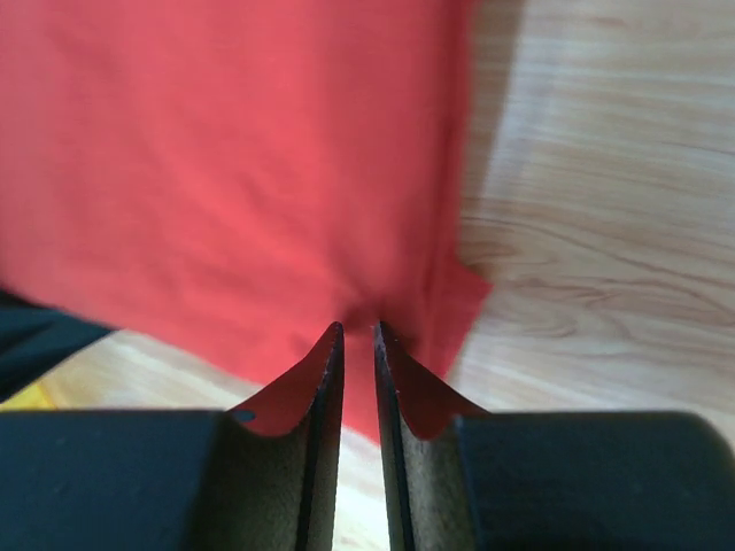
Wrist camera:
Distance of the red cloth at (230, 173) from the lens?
around 13.9 centimetres
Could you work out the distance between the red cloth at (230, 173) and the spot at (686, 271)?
around 12.8 centimetres
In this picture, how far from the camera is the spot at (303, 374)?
around 9.8 centimetres
